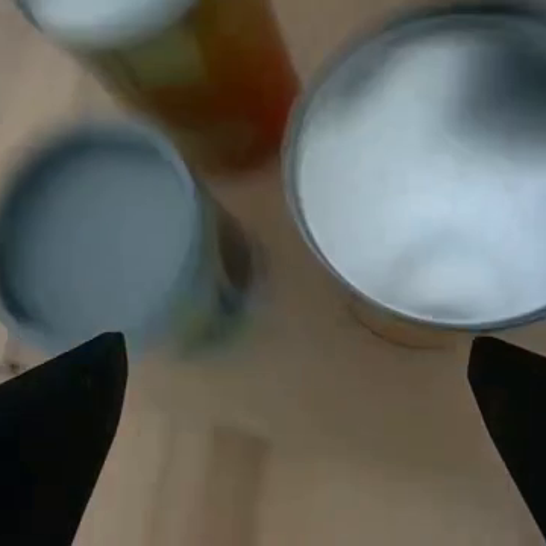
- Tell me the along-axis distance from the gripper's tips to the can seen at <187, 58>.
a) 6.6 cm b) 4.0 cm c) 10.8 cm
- a) 6.6 cm
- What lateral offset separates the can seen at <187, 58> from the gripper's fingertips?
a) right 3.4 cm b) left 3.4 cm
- b) left 3.4 cm
